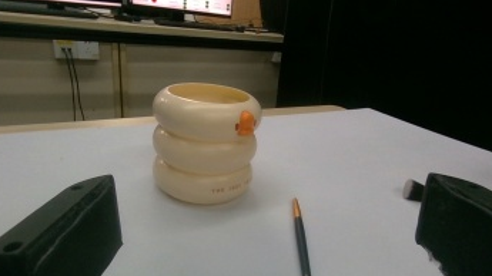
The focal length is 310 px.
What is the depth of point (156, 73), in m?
1.56
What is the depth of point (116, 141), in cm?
40.7
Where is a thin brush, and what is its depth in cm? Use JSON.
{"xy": [304, 258], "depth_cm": 24.2}
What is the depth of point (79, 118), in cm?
140.9
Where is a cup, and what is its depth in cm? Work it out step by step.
Position in the image: (206, 142)
Edges: (153, 143), (255, 143)
Apparent size = 255 − 153 = 102 px
Real size ≈ 9.6 cm
Depth = focal length × real size ÷ apparent size = 310 × 9.6 ÷ 102 = 29.2 cm
